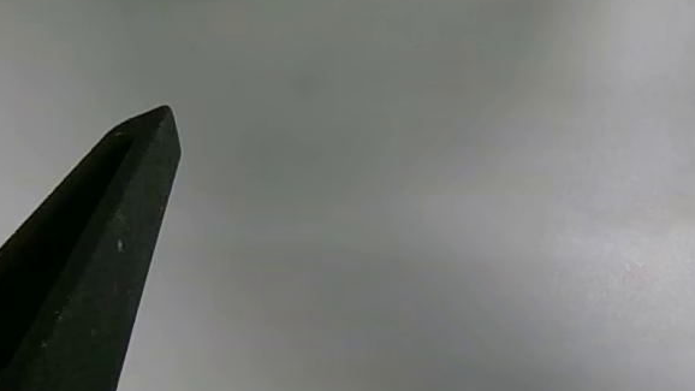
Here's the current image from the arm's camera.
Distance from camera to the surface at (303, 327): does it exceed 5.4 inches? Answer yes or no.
Yes.
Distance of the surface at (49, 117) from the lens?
9.1 inches.
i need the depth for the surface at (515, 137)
8.6 inches.
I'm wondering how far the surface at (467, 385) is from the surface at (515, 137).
3.0 inches.
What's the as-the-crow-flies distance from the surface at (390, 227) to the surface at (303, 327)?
1.6 inches.
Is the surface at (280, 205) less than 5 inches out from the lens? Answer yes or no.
No.
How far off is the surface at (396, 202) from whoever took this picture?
8.9 inches.
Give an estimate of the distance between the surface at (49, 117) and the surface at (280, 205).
2.8 inches.
